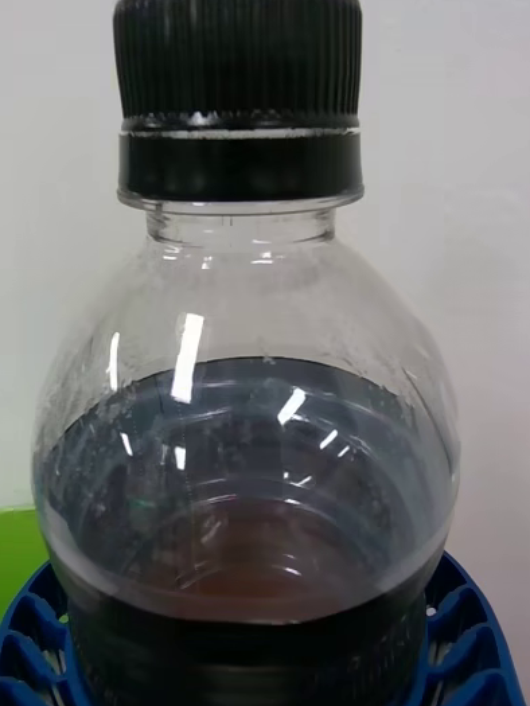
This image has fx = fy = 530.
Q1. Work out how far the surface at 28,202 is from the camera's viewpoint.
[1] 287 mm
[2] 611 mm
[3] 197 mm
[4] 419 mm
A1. [1]

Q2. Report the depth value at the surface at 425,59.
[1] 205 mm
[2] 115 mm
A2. [1]

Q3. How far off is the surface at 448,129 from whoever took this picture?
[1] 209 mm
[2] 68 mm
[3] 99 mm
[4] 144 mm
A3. [1]

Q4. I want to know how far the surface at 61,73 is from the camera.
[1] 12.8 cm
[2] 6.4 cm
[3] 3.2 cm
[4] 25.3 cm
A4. [4]

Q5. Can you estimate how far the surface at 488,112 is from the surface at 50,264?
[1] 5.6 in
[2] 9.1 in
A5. [2]

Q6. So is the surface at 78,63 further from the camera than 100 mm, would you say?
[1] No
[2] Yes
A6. [2]

